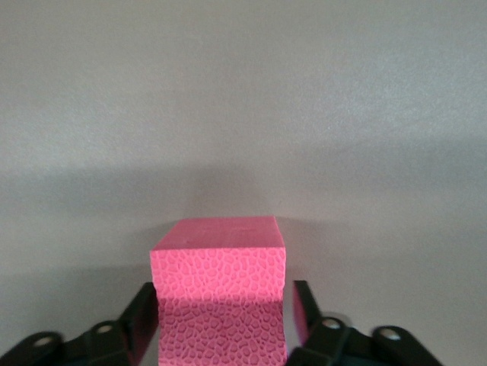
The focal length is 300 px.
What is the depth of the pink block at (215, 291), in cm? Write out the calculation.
Actual size ≈ 5.8 cm
Opposite edges: (157, 293), (282, 290)
Size in the image = sqrt((282 - 157)^2 + (293 - 290)^2) = 125 px
Depth = focal length * actual size / size in the image = 300 * 5.8 / 125 = 13.9 cm
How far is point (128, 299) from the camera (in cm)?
19.7
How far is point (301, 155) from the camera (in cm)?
18.4
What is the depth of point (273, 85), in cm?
18.0
